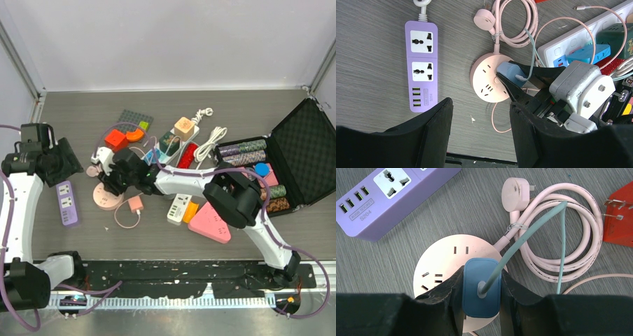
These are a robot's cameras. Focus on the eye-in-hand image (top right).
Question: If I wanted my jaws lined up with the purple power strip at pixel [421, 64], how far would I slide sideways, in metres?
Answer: left 0.10 metres

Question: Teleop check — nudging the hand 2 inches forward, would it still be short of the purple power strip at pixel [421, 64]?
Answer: yep

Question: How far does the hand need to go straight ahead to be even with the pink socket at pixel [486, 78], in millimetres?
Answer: 117 millimetres

